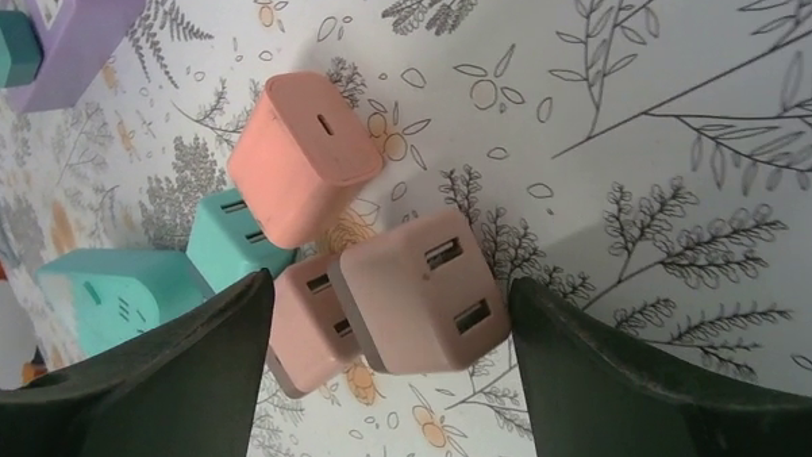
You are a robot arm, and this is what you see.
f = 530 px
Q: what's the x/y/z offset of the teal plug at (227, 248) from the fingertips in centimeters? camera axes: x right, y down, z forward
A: (-6.4, -0.8, 5.7)
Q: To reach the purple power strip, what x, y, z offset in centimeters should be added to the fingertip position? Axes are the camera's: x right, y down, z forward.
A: (-13.3, -11.3, 7.7)
